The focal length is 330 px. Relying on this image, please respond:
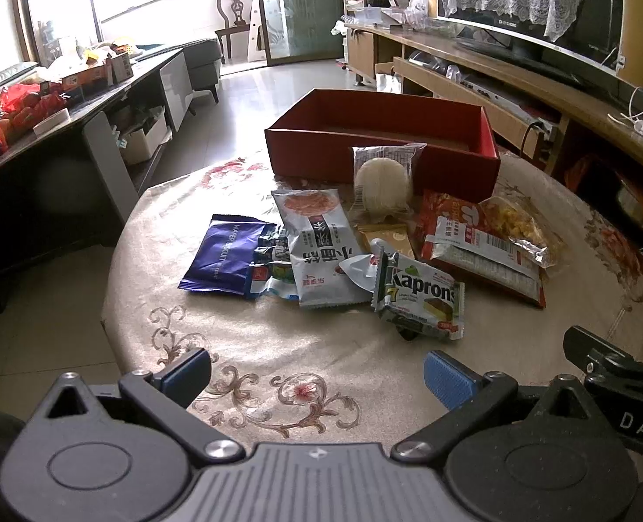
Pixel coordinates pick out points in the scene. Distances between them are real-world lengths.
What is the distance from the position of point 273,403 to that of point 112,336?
179mm

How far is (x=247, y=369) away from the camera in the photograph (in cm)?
22.9

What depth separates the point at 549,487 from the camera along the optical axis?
1.48 inches

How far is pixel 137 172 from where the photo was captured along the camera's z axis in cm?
77.9

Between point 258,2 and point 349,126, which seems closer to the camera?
point 349,126

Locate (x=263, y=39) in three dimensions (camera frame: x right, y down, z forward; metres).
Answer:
(-0.465, -1.820, 2.199)

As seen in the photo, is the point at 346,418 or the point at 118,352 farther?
the point at 118,352

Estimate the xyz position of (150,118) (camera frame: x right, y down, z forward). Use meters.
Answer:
(-0.548, -0.467, 0.878)

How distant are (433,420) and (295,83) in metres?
1.99

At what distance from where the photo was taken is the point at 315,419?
7.88 inches

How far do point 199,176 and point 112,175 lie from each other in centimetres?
26.7

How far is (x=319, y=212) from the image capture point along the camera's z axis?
0.30 m

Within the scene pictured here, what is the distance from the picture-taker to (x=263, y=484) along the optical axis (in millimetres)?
47

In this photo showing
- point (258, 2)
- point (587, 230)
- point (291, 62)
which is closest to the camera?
point (587, 230)

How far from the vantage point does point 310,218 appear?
0.949 ft

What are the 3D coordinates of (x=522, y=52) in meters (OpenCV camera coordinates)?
(0.574, -0.606, 0.660)

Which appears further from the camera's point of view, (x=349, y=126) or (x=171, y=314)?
(x=349, y=126)

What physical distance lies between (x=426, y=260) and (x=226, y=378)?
18.6 centimetres

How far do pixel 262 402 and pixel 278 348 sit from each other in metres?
0.04

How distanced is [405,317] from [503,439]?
0.17m

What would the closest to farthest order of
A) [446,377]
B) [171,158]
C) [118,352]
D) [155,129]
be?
[446,377] → [118,352] → [155,129] → [171,158]

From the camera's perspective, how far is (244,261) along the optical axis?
0.955 ft

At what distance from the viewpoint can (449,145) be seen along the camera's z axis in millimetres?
442
